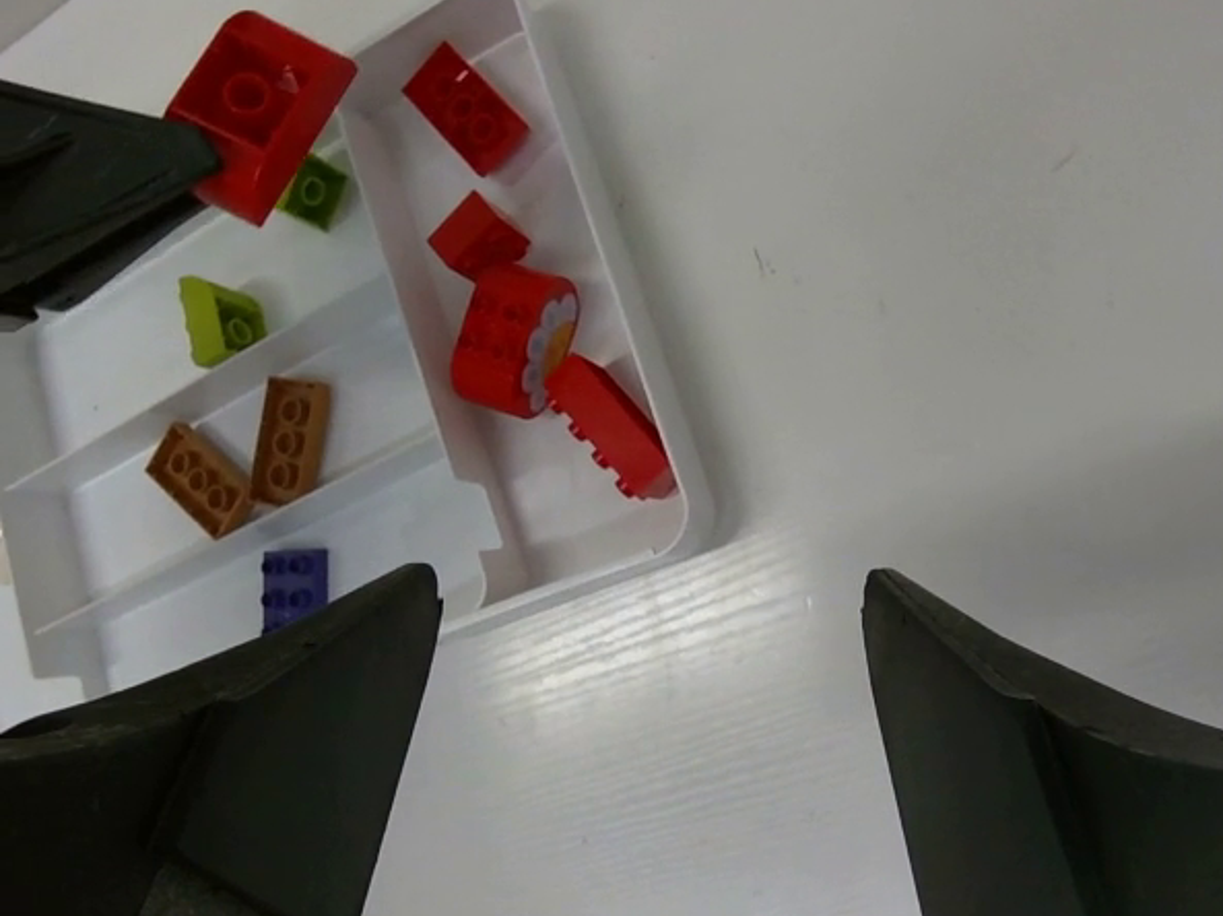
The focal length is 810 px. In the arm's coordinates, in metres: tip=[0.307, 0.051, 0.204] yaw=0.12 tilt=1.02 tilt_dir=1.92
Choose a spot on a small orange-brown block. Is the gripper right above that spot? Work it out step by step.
Small orange-brown block: at (213, 489)
Spot straight below the gripper: (827, 579)
Offset right in the image ~ -0.298 m
Offset up in the image ~ 0.040 m
Image right, in the arm's axes = (cos(yaw), sin(yaw)) = (cos(0.12), sin(0.12)) = (0.993, 0.120)
Image up, in the arm's axes = (-sin(yaw), cos(yaw)) = (-0.120, 0.993)
Move = offset right * image right + offset up * image up = -0.298 * (0.993, 0.120) + 0.040 * (-0.120, 0.993) = (-0.301, 0.004) m
Target = tip + move = (0.307, 0.051) + (-0.301, 0.004) = (0.006, 0.055) m
Distance to move = sqrt((-0.301)**2 + 0.004**2) = 0.301 m
Lined up (within 0.02 m)? 0.301 >= 0.02, so no
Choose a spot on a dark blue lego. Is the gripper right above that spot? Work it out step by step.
Dark blue lego: at (295, 591)
Spot straight below the gripper: (827, 579)
Offset right in the image ~ -0.249 m
Offset up in the image ~ -0.008 m
Image right, in the arm's axes = (cos(yaw), sin(yaw)) = (cos(0.12), sin(0.12)) = (0.993, 0.120)
Image up, in the arm's axes = (-sin(yaw), cos(yaw)) = (-0.120, 0.993)
Move = offset right * image right + offset up * image up = -0.249 * (0.993, 0.120) + (-0.008) * (-0.120, 0.993) = (-0.246, -0.038) m
Target = tip + move = (0.307, 0.051) + (-0.246, -0.038) = (0.061, 0.013) m
Distance to move = sqrt((-0.246)**2 + (-0.038)**2) = 0.249 m
Lined up (within 0.02 m)? 0.249 >= 0.02, so no
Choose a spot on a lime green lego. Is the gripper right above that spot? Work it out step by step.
Lime green lego: at (227, 322)
Spot straight below the gripper: (827, 579)
Offset right in the image ~ -0.293 m
Offset up in the image ~ 0.125 m
Image right, in the arm's axes = (cos(yaw), sin(yaw)) = (cos(0.12), sin(0.12)) = (0.993, 0.120)
Image up, in the arm's axes = (-sin(yaw), cos(yaw)) = (-0.120, 0.993)
Move = offset right * image right + offset up * image up = -0.293 * (0.993, 0.120) + 0.125 * (-0.120, 0.993) = (-0.306, 0.089) m
Target = tip + move = (0.307, 0.051) + (-0.306, 0.089) = (0.001, 0.140) m
Distance to move = sqrt((-0.306)**2 + 0.089**2) = 0.319 m
Lined up (within 0.02 m)? 0.319 >= 0.02, so no
